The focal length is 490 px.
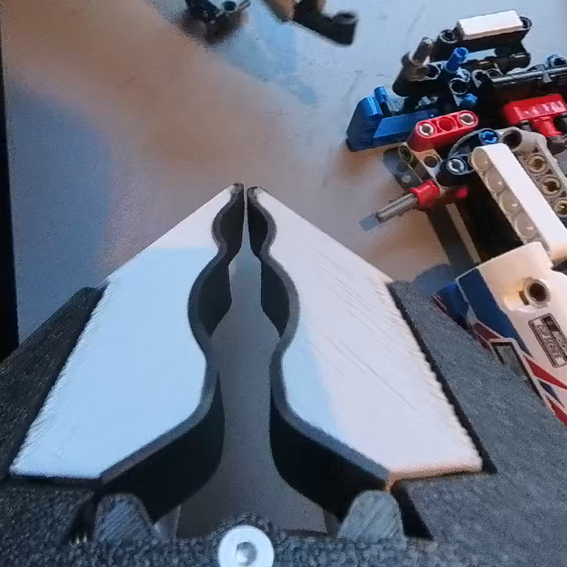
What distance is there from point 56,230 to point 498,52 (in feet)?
0.615

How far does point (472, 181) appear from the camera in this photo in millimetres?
165

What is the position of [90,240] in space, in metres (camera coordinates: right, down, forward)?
(-0.069, -0.017, 0.168)

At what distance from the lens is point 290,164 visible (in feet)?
0.611

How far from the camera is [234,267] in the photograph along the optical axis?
17.1 centimetres

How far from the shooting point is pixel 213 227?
0.374 ft

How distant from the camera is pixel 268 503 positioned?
0.151 meters

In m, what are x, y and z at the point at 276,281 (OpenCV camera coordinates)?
(-0.002, -0.001, 0.104)

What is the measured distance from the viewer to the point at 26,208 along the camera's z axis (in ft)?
0.551

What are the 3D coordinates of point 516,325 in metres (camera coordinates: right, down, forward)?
(0.059, 0.009, 0.132)

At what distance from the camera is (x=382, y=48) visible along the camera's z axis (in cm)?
20.9

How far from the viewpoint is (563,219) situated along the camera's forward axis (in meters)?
0.151

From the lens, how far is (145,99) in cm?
18.7
